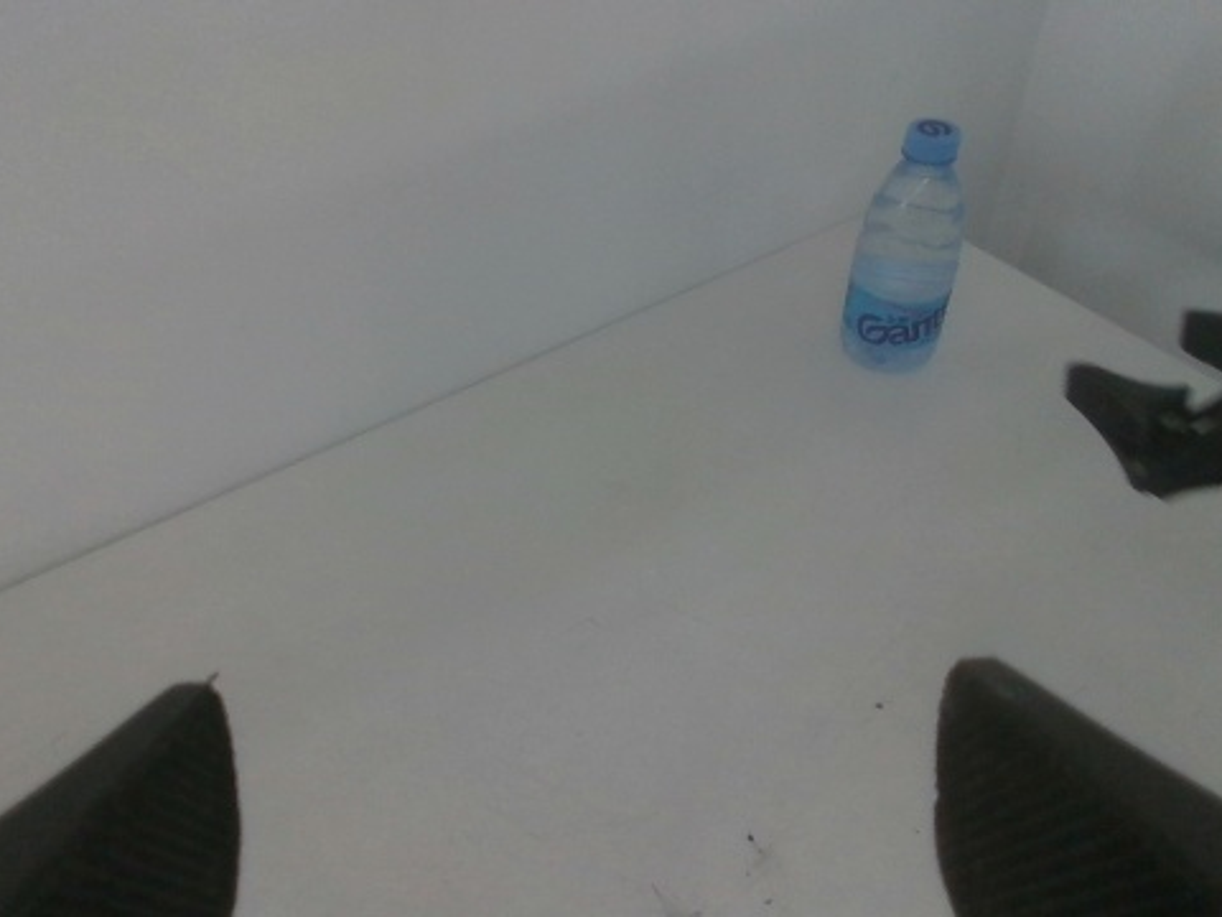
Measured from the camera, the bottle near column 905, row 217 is 69.3 centimeters away.
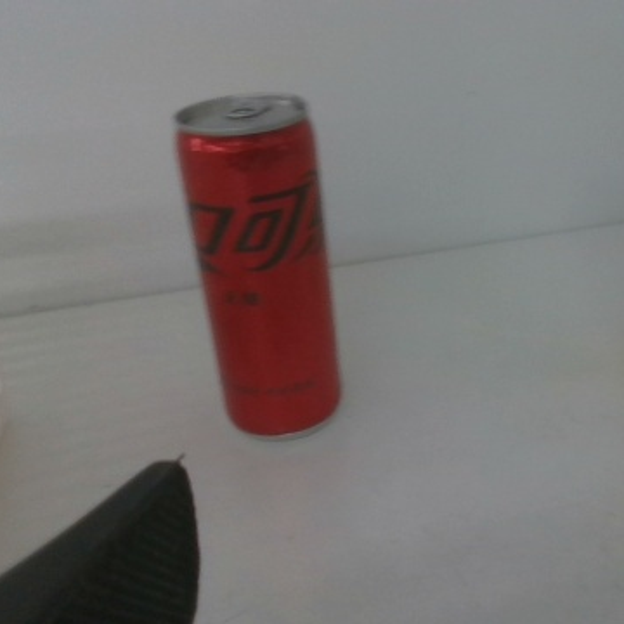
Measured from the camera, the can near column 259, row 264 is 32.2 centimeters away.
